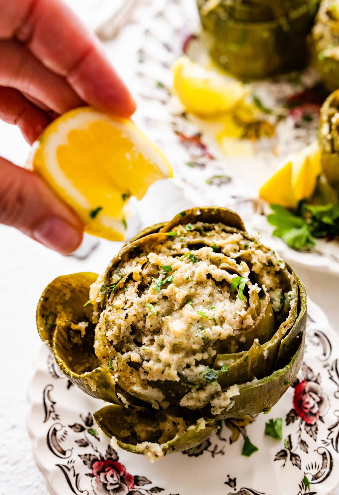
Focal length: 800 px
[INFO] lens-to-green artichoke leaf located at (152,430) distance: 27.8 cm.
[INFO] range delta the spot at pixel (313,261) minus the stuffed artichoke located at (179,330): 9.2 cm.
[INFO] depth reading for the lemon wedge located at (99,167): 31.0 cm.
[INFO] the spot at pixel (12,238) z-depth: 40.8 cm.
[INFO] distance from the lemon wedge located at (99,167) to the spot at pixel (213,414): 10.5 cm.
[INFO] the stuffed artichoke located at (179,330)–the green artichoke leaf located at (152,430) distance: 3.8 cm.
